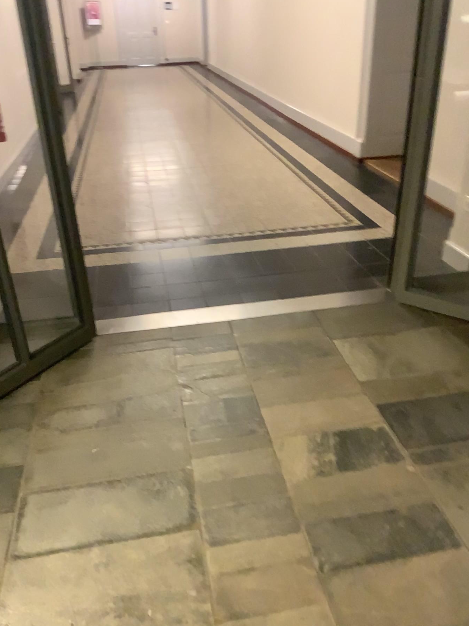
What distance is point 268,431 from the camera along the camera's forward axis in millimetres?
2108

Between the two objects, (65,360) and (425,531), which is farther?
(65,360)

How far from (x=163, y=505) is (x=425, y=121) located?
2059 mm

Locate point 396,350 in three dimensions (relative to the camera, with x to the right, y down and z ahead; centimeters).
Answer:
(75, 17, 258)

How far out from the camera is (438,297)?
3.00 m

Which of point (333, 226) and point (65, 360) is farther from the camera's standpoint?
point (333, 226)

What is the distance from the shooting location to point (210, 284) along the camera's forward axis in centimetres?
328

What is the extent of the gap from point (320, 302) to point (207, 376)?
90 cm

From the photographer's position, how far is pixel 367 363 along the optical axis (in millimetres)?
2500

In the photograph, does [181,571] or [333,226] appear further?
[333,226]

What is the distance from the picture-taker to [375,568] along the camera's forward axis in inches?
62.8

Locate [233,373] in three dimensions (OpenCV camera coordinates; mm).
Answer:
(-2, 270, 2477)

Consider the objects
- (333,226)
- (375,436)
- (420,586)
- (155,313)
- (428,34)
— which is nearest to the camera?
(420,586)

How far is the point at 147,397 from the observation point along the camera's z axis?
2338 mm

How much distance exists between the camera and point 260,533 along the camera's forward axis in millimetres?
1707

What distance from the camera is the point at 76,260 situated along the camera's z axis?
2.51m

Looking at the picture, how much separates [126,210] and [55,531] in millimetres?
3150

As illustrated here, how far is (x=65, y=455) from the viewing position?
80.3 inches

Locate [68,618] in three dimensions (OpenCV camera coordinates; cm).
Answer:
(-44, 81, 149)

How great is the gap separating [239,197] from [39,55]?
2.68 meters

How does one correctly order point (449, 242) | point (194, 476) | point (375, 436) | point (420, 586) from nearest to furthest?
point (420, 586)
point (194, 476)
point (375, 436)
point (449, 242)

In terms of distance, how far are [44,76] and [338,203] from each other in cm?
297

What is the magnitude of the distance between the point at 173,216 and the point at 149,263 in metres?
0.94
